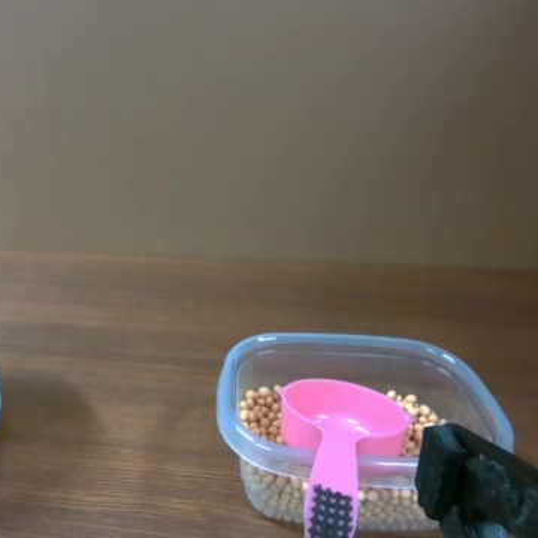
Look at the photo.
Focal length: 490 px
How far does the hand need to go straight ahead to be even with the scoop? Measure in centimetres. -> 17.0
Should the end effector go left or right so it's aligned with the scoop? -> right
